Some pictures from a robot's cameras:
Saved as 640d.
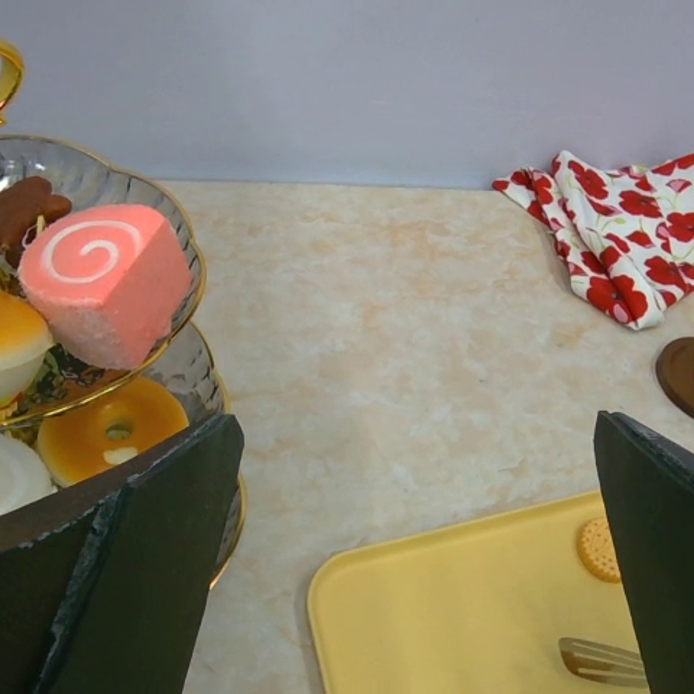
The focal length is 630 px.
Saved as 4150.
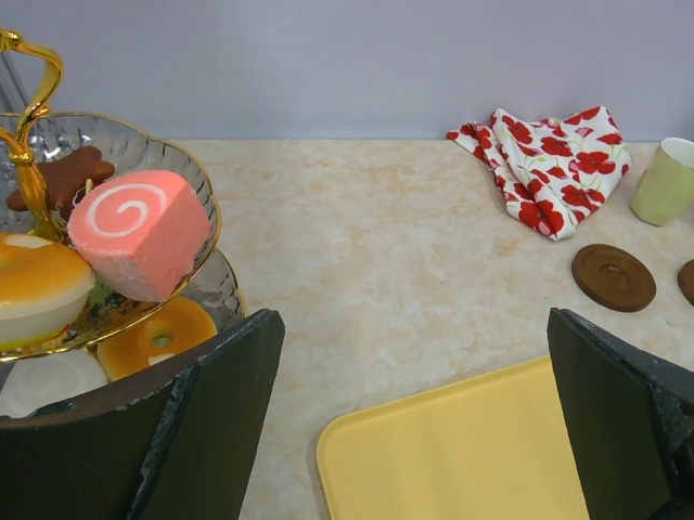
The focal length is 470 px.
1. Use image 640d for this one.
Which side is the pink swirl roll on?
left
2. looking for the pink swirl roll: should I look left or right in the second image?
left
